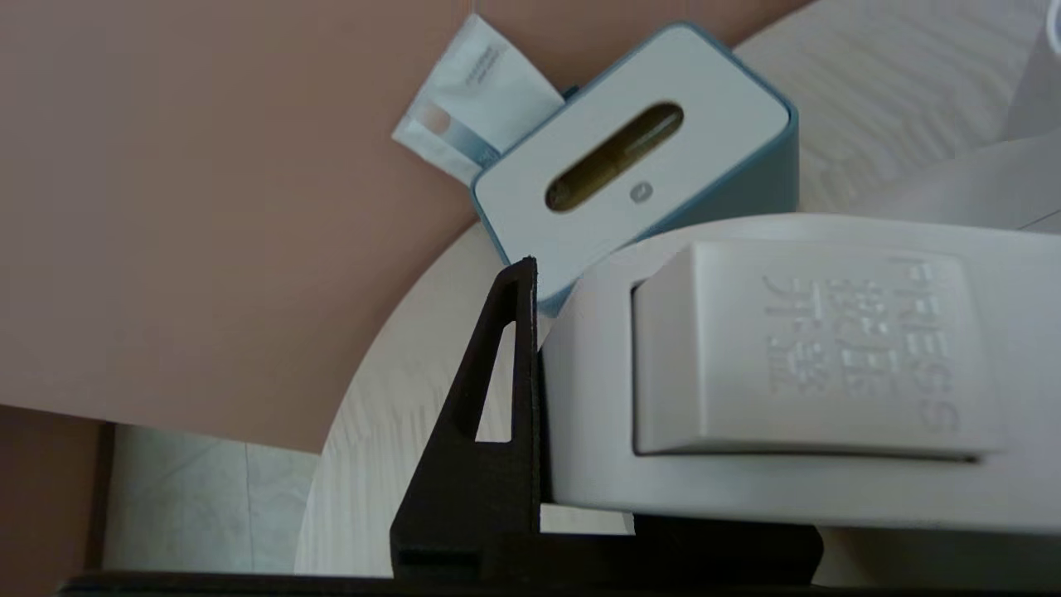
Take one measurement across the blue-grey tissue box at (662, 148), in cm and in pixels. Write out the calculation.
True size: about 18.0 cm
Edge pixels: (486, 227), (781, 96)
Size in the image = sqrt((781 - 486)^2 + (227 - 96)^2) = 323 px
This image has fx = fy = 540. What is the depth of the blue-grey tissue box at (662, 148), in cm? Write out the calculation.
Depth = focal length * true size / size in the image = 540 * 18.0 / 323 = 30.1 cm
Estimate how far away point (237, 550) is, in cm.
159.1
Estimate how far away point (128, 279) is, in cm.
40.3
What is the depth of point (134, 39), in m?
0.281
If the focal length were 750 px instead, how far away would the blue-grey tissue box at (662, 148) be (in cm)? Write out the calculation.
Depth = focal length * true size / size in the image = 750 * 18.0 / 323 = 41.8 cm
